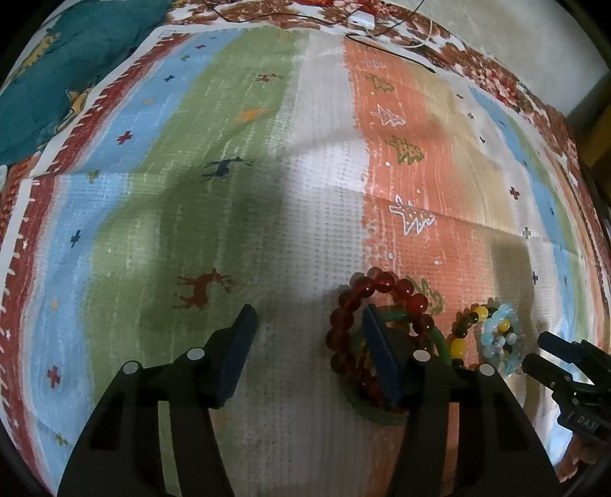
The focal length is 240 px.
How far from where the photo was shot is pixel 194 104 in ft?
0.593

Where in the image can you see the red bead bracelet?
(382, 287)

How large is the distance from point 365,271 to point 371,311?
0.138ft

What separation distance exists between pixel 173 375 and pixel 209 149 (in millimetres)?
160

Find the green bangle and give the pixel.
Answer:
[439, 337]

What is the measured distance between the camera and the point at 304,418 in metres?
0.107

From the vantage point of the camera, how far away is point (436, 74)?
0.321 metres

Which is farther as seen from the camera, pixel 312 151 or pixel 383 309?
pixel 312 151

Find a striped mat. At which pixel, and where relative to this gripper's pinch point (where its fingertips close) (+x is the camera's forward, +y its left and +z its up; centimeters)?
(306, 214), offset (2.2, 0.2, 6.0)

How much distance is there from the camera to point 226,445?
0.091 m

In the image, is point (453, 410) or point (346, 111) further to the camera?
point (346, 111)

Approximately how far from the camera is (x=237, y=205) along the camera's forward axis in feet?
0.466

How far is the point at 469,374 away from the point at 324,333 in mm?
83

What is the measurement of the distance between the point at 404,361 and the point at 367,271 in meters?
0.078

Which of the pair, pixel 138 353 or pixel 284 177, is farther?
pixel 284 177

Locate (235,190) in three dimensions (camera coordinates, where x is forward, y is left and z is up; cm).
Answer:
(13.9, 4.7, 3.9)

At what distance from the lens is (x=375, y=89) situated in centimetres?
23.3

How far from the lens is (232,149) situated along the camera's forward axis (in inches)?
6.20

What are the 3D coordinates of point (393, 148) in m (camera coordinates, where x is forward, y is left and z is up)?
(0.182, -0.074, 0.091)

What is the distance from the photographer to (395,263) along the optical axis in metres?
0.152
